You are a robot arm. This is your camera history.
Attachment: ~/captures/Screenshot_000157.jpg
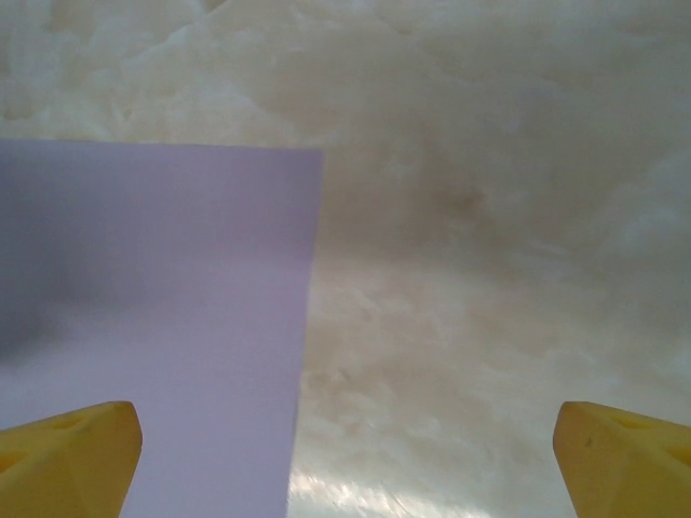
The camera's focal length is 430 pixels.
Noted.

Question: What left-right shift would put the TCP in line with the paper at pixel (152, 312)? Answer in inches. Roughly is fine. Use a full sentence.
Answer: The left/right gap between the gripper fingers and the paper at pixel (152, 312) measures 3 inches left.

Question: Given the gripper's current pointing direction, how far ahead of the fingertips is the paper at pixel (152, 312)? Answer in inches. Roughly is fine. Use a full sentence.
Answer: Counting only the direction the gripper points, the paper at pixel (152, 312) is ahead of the jaw tips by 4 inches.

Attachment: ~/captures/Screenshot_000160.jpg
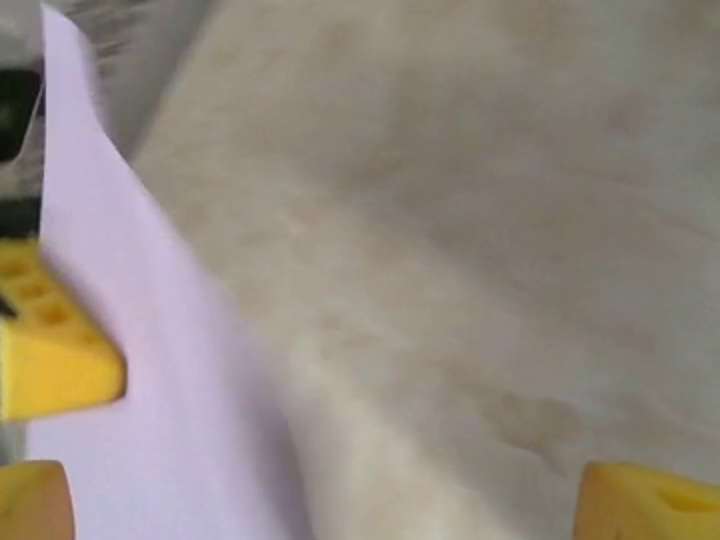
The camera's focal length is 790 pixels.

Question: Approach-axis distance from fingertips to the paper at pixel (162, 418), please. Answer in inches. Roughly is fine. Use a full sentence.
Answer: The axial distance from the jaws to the paper at pixel (162, 418) is 4 inches.

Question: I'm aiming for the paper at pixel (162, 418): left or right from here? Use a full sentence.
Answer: To bring the tool in line with the paper at pixel (162, 418), nudge it left.

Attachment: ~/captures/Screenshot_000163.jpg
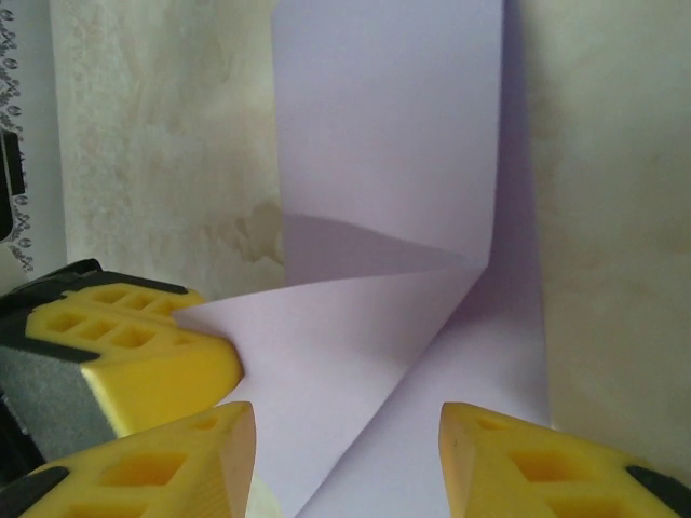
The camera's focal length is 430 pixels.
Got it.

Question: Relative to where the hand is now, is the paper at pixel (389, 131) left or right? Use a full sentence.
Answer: With respect to the fingers, the paper at pixel (389, 131) is located on the right.

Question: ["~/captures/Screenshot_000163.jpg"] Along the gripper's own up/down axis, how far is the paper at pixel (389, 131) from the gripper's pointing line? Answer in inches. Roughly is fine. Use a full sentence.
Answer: In the gripper's frame, the paper at pixel (389, 131)'s up/down displacement from the approach line is 2 inches up.

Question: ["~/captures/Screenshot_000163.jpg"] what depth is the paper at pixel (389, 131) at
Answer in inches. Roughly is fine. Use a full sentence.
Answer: The range from the camera to the paper at pixel (389, 131) is 5 inches.

